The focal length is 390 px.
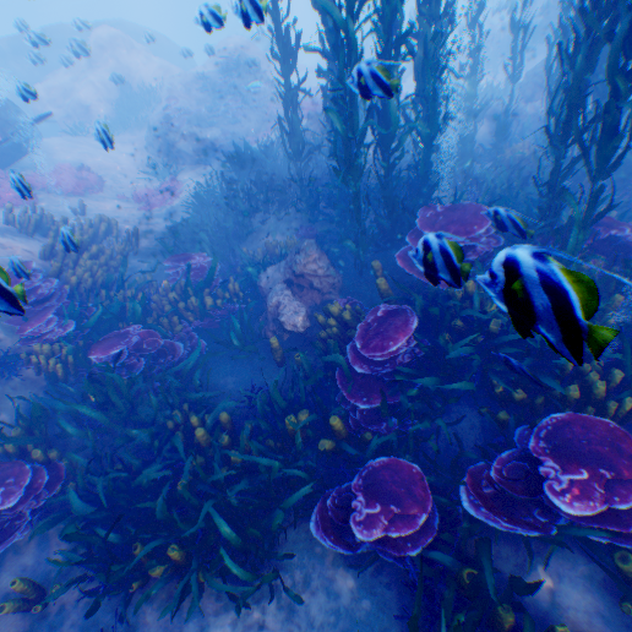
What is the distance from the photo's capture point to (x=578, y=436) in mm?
3982

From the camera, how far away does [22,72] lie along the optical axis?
25.3 m

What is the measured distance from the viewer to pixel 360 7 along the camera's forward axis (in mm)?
5781

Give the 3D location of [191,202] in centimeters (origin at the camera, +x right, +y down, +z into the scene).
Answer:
(-456, -407, 1424)

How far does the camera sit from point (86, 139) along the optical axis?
66.2 feet

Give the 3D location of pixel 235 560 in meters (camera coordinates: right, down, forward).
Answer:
(-0.95, 2.86, 4.36)

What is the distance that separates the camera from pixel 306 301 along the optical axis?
788 cm

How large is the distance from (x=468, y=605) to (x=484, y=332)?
340 centimetres

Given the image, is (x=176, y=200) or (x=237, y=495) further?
(x=176, y=200)

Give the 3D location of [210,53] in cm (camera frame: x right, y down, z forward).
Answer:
(-419, -1016, 1569)

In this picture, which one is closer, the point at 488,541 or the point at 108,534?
the point at 488,541

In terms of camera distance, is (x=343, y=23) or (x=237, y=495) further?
(x=343, y=23)

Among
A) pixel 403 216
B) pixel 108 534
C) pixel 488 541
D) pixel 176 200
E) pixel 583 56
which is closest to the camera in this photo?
pixel 488 541

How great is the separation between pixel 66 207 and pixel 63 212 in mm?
783

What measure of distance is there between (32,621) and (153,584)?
1.63 meters

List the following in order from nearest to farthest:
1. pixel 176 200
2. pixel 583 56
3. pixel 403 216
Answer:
pixel 583 56 → pixel 403 216 → pixel 176 200

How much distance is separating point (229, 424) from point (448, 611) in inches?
140

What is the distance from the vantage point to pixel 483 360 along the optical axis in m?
5.51

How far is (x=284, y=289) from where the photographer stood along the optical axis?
25.1 ft

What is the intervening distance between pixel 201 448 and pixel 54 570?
2329 mm

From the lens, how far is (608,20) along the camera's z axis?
506 cm

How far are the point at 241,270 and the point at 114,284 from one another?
9.96 feet

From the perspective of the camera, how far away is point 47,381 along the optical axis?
6.84 meters
